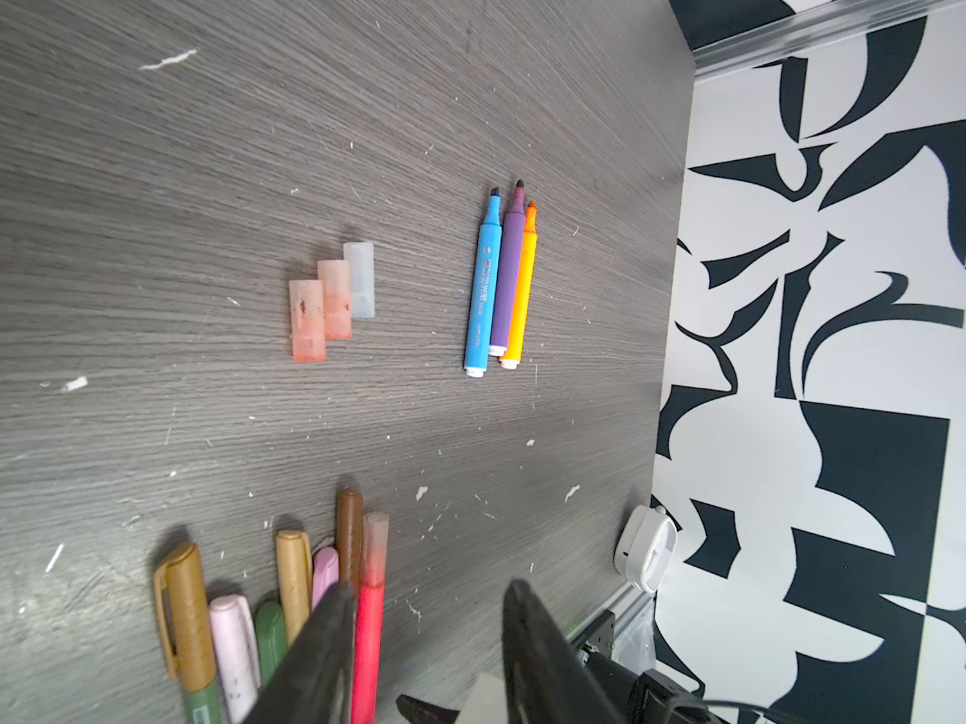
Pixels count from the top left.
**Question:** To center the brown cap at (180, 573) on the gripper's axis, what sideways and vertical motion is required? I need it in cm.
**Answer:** Shift 9.6cm left and 5.9cm down.

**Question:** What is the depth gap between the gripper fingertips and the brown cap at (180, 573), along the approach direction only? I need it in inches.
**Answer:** Approximately 2.3in.

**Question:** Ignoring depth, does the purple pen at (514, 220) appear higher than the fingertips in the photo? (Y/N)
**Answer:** Y.

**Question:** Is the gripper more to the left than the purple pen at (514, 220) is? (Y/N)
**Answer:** Y

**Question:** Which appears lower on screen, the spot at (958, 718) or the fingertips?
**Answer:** In the frame, the spot at (958, 718) appears lower than the fingertips.

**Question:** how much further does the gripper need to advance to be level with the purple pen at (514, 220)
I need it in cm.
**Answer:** Roughly 26.4cm.

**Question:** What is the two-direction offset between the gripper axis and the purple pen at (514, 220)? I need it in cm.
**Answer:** You'd move 6.9cm right and 3.3cm up.

